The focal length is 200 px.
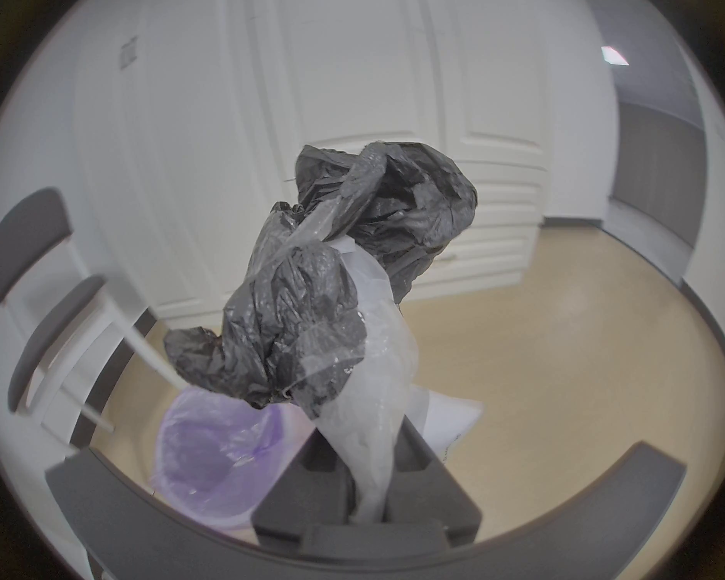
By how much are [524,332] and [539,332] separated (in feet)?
0.200

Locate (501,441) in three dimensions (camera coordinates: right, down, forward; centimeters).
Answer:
(29.6, 32.1, 30.6)

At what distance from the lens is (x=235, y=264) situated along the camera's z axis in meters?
0.552

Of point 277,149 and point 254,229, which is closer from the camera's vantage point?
point 277,149

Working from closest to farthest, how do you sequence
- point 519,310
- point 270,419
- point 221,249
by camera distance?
point 270,419, point 221,249, point 519,310

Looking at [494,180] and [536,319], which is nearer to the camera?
[494,180]

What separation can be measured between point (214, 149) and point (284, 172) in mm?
197

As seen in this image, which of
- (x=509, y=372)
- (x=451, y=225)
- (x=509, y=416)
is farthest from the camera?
(x=509, y=372)

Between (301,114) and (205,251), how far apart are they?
1.553 ft

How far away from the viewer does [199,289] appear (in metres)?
0.588

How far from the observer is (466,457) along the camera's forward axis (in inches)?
11.82

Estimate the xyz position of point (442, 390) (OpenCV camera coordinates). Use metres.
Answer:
(0.193, 0.242, 0.431)

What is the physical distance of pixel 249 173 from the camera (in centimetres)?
40.8

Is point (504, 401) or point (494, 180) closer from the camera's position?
point (504, 401)

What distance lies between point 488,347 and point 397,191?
58.9 cm

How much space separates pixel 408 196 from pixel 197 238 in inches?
26.23

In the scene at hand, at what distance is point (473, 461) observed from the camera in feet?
0.955

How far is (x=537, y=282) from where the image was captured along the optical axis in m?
0.694

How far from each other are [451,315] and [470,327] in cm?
7.4

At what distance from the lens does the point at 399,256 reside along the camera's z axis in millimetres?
80

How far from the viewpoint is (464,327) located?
580 millimetres

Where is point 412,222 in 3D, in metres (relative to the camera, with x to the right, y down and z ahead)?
(0.019, -0.025, 0.071)

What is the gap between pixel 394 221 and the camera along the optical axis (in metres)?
0.073
